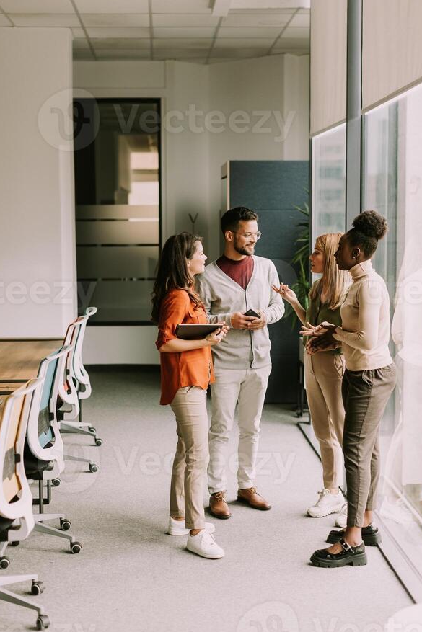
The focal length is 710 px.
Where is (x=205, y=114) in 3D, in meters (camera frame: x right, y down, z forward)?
(-0.06, -2.38, 8.31)

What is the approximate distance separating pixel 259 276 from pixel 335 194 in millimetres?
1704

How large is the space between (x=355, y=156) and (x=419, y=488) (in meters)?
1.97

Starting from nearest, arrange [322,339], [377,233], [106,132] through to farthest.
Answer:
1. [377,233]
2. [322,339]
3. [106,132]

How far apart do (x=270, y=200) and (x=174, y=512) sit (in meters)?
3.67

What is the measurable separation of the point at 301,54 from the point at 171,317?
5.41 m

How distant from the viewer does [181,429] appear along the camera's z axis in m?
3.56

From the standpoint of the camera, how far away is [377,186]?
421 centimetres

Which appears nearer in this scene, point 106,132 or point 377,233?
point 377,233

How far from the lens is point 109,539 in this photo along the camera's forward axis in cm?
387

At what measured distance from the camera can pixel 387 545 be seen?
370 centimetres

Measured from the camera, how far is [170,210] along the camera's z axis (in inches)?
332

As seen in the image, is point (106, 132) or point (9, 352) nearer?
point (9, 352)

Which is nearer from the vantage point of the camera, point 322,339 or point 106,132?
point 322,339

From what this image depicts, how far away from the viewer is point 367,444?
11.0ft

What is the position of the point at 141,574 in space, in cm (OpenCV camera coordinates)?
(-34, 125, 344)

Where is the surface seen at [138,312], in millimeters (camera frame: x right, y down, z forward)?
(-884, -45, 8680)

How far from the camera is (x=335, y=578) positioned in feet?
11.1

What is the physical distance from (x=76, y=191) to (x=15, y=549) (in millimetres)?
5514

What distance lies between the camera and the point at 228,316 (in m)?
4.00

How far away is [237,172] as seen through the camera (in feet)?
22.2

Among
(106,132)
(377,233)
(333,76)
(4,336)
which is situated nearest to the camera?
(377,233)

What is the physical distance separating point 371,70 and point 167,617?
116 inches
